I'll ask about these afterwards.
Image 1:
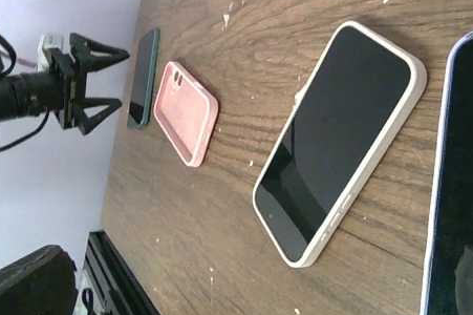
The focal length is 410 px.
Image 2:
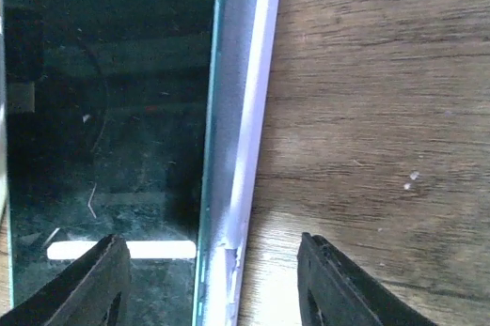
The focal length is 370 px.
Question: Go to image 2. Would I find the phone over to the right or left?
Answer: Left.

